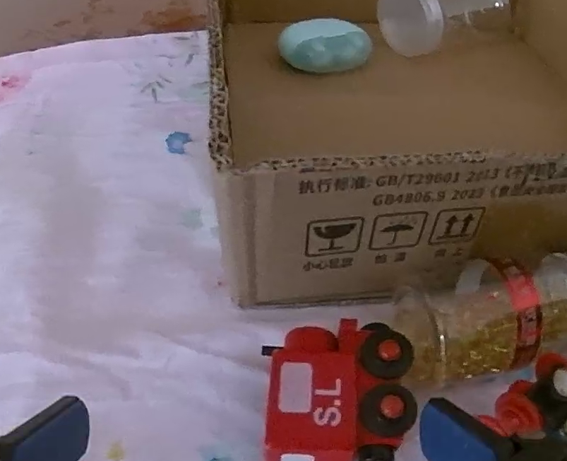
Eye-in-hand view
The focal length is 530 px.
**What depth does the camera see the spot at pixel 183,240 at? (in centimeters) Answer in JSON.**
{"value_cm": 23.4}

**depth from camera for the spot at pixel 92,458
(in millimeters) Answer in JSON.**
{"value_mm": 165}

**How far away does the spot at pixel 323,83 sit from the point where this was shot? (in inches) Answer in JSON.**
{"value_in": 12.0}

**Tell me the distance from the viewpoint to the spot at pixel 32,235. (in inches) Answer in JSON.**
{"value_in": 9.0}

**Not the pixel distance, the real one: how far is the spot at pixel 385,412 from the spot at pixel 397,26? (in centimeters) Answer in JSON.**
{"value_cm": 26.7}

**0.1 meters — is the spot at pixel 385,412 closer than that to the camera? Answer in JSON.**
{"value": false}

